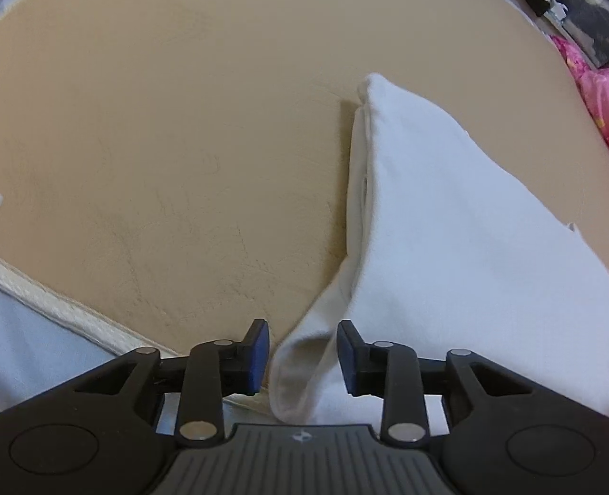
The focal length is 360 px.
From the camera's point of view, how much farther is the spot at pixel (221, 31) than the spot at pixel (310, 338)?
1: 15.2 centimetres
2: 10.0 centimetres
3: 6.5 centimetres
3
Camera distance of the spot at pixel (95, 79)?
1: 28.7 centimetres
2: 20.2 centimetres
2
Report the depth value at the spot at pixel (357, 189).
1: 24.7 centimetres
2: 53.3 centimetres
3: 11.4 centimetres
1
